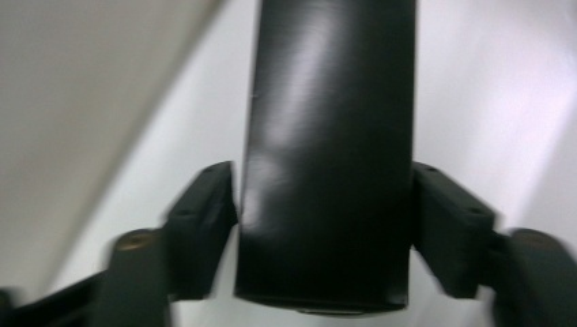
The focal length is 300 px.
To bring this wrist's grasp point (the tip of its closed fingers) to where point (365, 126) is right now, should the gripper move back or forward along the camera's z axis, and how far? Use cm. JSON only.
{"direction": "back", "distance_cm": 2.5}

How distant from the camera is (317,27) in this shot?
3.63 inches

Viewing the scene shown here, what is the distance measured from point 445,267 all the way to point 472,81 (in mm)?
112

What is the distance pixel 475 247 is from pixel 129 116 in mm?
144

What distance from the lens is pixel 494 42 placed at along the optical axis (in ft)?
0.48

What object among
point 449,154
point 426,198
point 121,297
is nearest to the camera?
point 121,297

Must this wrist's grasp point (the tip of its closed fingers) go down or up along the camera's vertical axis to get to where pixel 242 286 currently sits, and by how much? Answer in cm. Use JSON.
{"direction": "down", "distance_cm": 2.5}

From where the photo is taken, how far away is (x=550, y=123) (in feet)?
0.47

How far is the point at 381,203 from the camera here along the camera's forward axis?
0.267 ft

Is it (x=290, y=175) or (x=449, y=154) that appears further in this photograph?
(x=449, y=154)

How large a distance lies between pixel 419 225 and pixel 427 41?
0.11 m

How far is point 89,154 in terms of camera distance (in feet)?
0.44

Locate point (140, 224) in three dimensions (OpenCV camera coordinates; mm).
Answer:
(-70, 29, 139)

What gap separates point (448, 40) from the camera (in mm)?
146

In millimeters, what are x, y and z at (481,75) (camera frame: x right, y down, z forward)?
(95, -44, 145)

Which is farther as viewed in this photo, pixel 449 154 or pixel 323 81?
pixel 449 154

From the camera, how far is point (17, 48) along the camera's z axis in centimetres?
11.9

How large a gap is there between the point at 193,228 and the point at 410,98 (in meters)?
0.07

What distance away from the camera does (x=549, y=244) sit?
0.200 feet

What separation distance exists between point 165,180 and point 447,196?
11.9 centimetres

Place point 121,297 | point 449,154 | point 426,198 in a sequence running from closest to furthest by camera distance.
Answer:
point 121,297, point 426,198, point 449,154

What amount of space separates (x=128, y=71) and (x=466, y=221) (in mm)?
141

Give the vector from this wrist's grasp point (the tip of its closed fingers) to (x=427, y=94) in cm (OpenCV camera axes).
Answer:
(5.9, -4.1, 3.1)

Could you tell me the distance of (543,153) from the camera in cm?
14.3

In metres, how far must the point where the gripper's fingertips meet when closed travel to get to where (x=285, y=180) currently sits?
0.03

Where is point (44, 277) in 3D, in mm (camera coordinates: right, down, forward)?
(-113, 53, 136)

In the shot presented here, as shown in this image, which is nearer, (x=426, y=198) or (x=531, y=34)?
(x=426, y=198)
